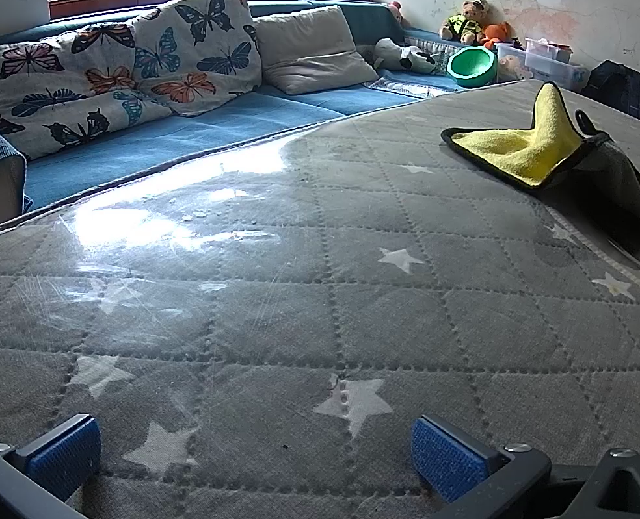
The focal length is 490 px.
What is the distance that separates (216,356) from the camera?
0.20m

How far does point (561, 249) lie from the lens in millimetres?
305

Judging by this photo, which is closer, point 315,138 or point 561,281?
point 561,281

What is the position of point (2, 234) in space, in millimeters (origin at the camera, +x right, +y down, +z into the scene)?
(-201, -20, 262)

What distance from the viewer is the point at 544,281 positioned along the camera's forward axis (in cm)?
26.9

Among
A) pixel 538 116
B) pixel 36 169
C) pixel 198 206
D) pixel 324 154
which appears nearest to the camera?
pixel 198 206

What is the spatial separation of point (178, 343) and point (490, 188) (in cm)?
28.4

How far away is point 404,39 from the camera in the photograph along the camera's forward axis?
102.18 inches

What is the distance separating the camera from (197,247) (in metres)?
0.26

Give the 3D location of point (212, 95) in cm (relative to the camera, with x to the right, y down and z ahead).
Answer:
(-36.9, -59.4, 163.4)

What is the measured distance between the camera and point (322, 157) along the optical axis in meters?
0.39

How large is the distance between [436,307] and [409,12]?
2949mm

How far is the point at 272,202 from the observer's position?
314mm

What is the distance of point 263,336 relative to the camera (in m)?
0.21

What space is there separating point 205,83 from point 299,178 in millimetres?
1469

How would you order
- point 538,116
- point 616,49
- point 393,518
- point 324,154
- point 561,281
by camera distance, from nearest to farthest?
point 393,518 → point 561,281 → point 324,154 → point 538,116 → point 616,49

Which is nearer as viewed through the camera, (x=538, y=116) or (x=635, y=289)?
(x=635, y=289)

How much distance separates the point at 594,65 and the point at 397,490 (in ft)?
8.65

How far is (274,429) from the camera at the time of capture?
0.17m

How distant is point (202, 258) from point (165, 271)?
2.2cm

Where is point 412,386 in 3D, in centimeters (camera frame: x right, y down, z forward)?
(3.9, 5.1, 19.2)

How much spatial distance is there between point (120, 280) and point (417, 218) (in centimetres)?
18.9

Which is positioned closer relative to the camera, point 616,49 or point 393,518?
point 393,518
